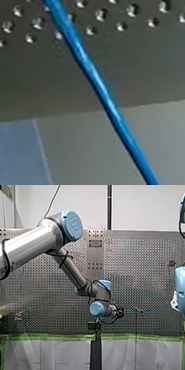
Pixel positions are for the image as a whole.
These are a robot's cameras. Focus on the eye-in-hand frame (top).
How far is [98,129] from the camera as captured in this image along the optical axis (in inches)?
23.92

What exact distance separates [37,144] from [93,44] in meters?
0.247

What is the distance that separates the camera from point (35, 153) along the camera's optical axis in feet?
1.938

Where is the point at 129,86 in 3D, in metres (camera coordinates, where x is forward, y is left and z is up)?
(0.385, -0.026, 0.005)

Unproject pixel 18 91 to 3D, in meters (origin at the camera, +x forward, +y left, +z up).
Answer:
(0.399, 0.051, 0.000)

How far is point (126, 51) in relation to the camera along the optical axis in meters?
0.366

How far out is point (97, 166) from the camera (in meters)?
0.614

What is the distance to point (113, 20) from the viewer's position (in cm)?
35.2

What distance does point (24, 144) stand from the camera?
1.927 ft

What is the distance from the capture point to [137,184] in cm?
63.5

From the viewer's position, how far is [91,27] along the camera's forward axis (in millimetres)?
362

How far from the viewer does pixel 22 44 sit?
37.2cm

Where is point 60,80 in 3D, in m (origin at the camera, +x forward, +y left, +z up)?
(0.389, 0.022, 0.008)
